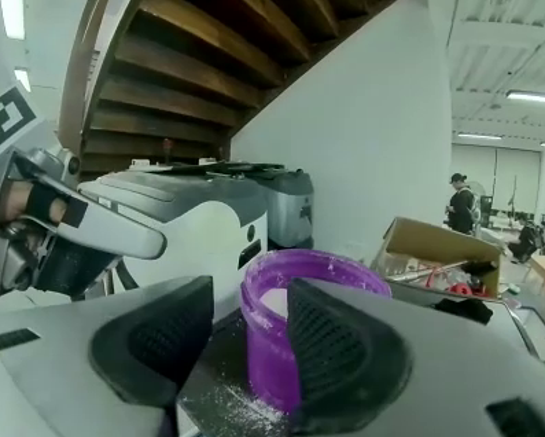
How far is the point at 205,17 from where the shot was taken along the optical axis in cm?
71.2

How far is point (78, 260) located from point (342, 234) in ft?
4.95

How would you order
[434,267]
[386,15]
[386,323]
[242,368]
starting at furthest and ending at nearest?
[386,15] > [434,267] > [242,368] > [386,323]

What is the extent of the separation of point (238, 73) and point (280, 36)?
405 millimetres

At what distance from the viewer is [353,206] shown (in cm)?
140.9

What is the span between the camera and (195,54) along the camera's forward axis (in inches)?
36.46

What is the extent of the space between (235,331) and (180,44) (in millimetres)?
1296

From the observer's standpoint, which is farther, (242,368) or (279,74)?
(279,74)

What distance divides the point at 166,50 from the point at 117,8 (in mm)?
510

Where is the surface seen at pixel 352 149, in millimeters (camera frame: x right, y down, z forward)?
(550, -453, 1323)

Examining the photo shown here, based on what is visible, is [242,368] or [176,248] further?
[176,248]

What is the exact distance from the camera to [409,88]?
41.60 inches

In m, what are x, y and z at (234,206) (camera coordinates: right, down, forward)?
(-0.106, -0.031, 0.567)

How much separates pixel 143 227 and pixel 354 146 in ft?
4.68

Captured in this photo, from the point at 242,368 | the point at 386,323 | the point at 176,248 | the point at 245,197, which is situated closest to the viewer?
the point at 386,323

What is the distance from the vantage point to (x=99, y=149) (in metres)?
1.15

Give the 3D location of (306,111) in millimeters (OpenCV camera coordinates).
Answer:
(272, -783, 1413)

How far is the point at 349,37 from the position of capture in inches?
43.63

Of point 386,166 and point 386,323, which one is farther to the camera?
point 386,166

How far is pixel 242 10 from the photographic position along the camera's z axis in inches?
28.28

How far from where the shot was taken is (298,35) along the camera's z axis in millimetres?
1052

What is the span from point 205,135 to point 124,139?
2.332ft

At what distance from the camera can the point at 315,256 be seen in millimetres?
323
